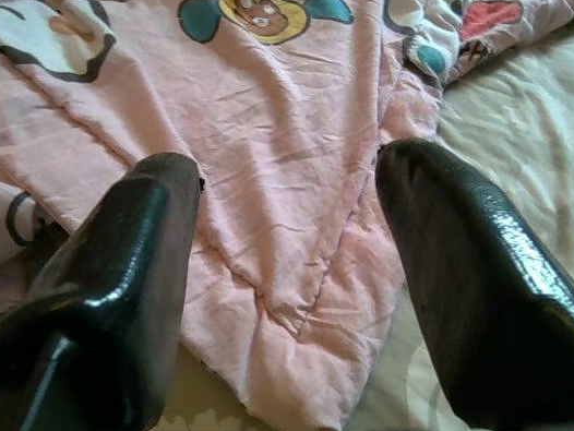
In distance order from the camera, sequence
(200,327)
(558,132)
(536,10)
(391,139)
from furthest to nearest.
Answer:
(536,10), (558,132), (391,139), (200,327)

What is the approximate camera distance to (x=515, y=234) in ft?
0.20

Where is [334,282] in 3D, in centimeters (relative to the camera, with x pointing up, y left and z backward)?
(-4.0, -2.8, -26.2)

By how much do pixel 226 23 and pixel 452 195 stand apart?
1.113 feet

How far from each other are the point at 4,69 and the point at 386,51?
0.29 m

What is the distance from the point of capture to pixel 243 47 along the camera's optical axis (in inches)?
13.72

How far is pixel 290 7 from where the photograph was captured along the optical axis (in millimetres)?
382

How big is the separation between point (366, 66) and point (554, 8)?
0.26 metres

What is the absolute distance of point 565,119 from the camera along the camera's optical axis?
40.0 centimetres

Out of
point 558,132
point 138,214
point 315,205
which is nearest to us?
point 138,214

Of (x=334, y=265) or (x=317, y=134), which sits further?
(x=317, y=134)

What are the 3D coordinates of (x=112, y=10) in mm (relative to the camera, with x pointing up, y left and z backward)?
(171, 146, -362)

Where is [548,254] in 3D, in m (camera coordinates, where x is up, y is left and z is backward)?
(-0.006, -0.037, -0.061)

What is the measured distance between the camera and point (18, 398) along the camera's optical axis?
53 mm

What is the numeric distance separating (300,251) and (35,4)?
0.27 meters

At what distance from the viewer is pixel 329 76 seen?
0.35 metres

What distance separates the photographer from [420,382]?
0.801ft

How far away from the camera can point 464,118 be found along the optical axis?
385 millimetres

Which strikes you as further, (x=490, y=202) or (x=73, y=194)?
(x=73, y=194)

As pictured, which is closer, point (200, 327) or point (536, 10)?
point (200, 327)

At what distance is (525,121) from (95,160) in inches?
14.18

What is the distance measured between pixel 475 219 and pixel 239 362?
0.20 meters

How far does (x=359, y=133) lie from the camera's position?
327mm
